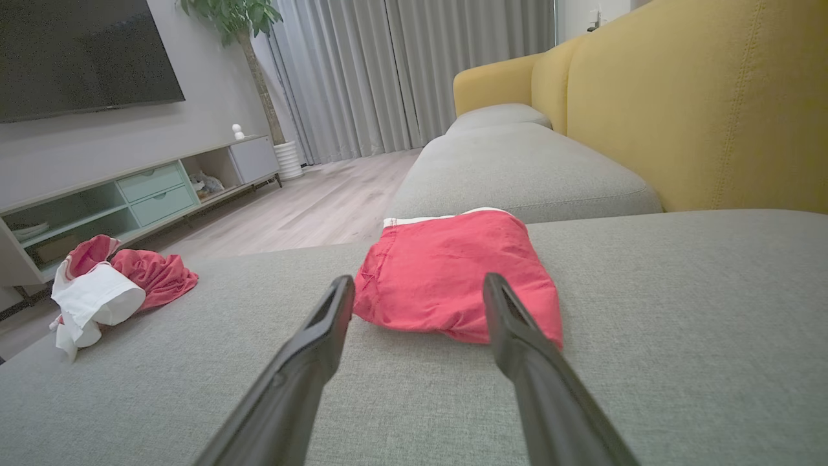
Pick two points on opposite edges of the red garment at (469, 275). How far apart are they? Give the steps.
Real size ≈ 16.3 cm
Edge pixels: (359, 270), (551, 280)
Size in pixels = √((551 - 359)² + (280 - 270)²) = 192 px
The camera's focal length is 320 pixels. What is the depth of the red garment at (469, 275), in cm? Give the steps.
Distance from the camera = focal length × real size / size in pixels = 320 × 16.3 / 192 = 27.2 cm
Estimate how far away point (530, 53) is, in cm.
306.3
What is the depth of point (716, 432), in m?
0.158
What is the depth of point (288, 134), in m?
3.575
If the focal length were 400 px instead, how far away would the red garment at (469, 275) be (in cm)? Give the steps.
Distance from the camera = focal length × real size / size in pixels = 400 × 16.3 / 192 = 34.0 cm
